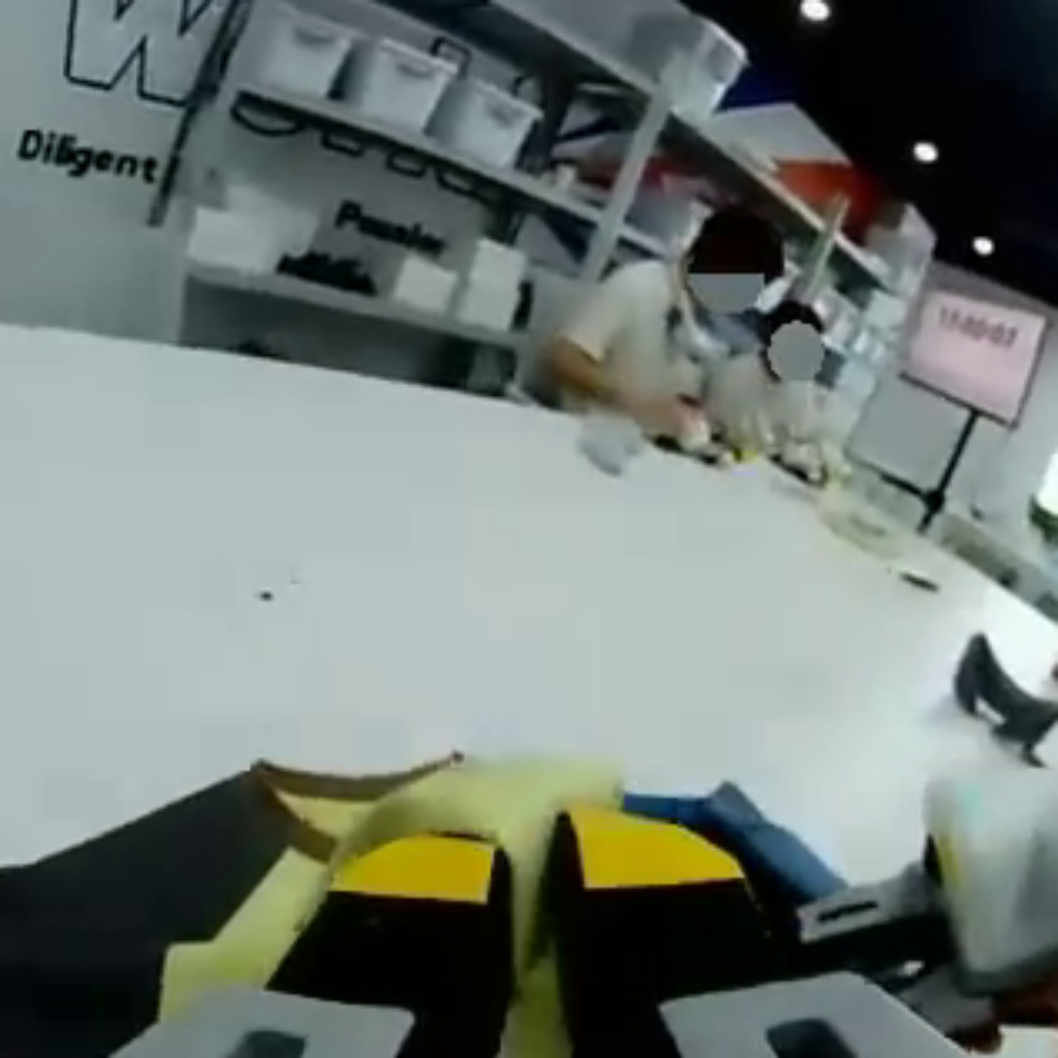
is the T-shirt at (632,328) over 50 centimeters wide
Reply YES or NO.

NO

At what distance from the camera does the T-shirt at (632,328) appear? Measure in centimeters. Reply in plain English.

174 centimeters or so.

